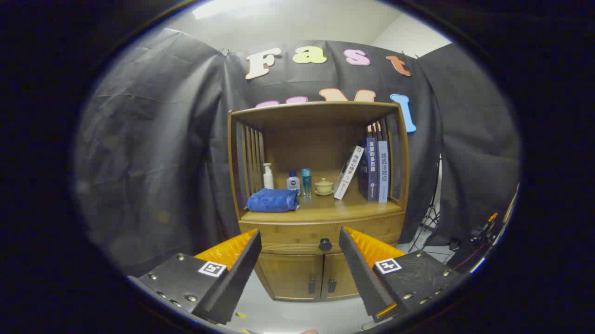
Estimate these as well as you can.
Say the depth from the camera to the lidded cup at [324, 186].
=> Approx. 0.705 m.
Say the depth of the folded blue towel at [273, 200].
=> Approx. 0.518 m.
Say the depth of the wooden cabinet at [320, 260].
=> Approx. 0.464 m.
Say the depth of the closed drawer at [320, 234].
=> Approx. 0.437 m.
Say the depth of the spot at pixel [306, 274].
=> Approx. 0.485 m.
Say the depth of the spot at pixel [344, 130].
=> Approx. 0.823 m.
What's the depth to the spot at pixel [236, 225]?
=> Approx. 0.889 m.
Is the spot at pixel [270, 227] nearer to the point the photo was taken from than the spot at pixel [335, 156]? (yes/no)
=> Yes.
